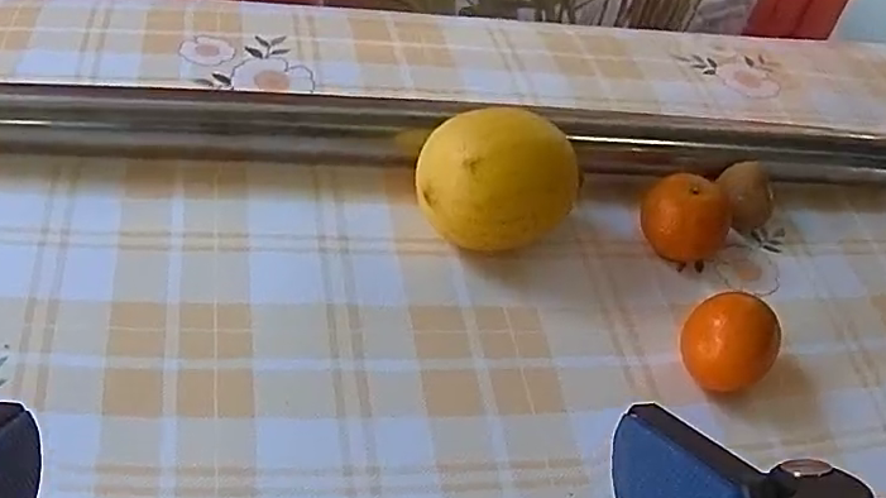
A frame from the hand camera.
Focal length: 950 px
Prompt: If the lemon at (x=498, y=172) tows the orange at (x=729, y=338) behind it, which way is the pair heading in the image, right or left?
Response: Left

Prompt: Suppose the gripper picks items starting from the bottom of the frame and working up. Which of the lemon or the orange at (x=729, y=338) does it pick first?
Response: The orange

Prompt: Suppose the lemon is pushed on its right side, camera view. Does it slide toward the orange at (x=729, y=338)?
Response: No

